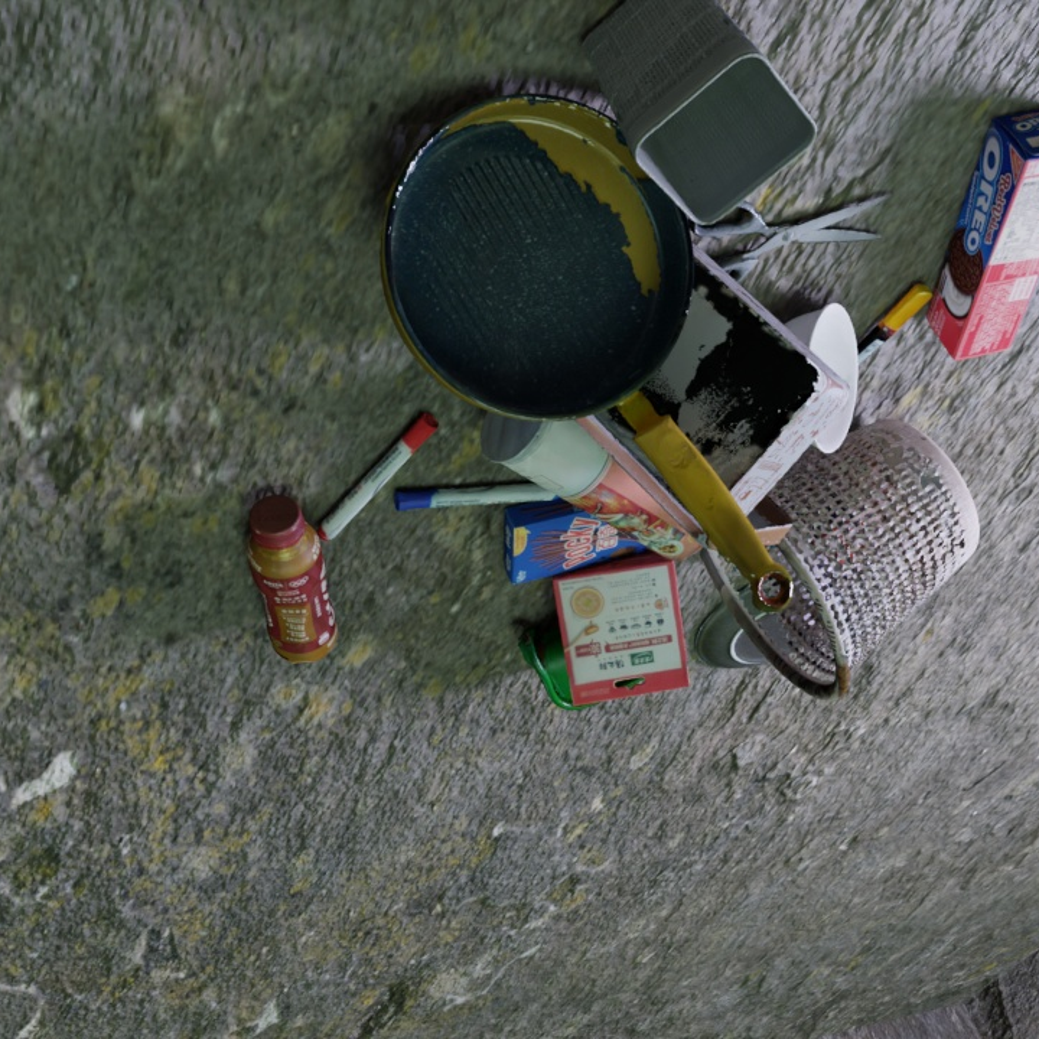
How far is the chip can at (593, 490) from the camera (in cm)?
106.7
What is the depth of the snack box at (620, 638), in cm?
123.1
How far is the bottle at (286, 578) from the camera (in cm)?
106.9
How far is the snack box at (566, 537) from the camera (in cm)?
118.1
